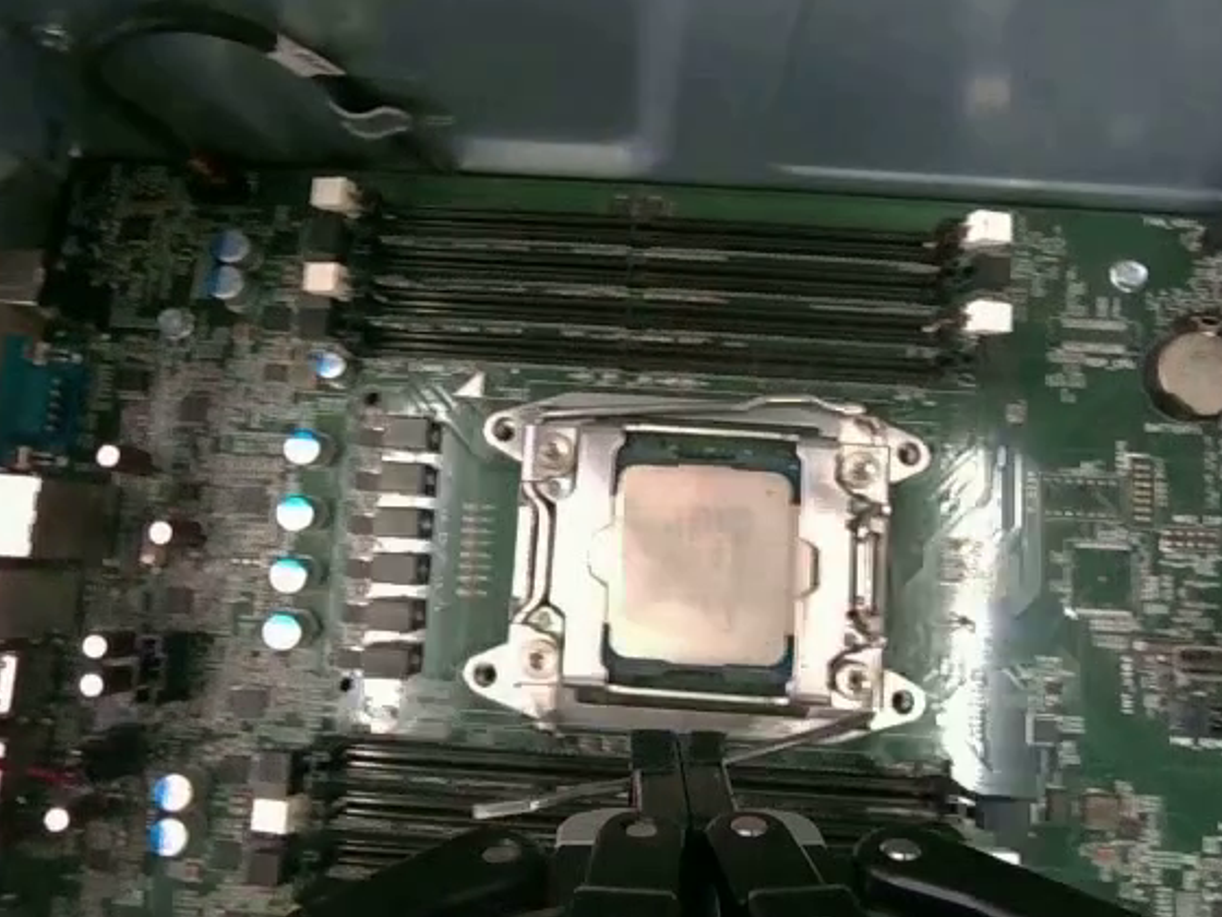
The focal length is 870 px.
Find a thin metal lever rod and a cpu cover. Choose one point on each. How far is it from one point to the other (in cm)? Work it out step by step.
Thin metal lever rod: at (546, 800), depth: about 18.6 cm
Cpu cover: at (555, 544), depth: about 19.4 cm
Difference across the image: about 5.4 cm
Depth difference = 19.4 - 18.6 = 0.8 cm
Distance = sqrt(difference across the image^2 + depth difference^2) = sqrt(5.4^2 + 0.8^2) = 5.5 cm
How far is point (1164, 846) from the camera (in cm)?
18.9
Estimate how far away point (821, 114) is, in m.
0.179
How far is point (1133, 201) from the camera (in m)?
0.206
